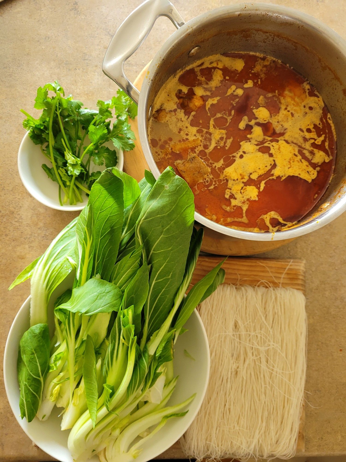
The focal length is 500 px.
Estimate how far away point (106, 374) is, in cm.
52.7
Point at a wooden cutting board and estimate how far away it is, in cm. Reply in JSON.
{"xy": [252, 277], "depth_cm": 66.5}
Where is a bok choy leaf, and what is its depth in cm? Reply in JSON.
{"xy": [164, 244], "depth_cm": 50.8}
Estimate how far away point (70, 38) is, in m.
0.717
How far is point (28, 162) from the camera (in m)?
0.656
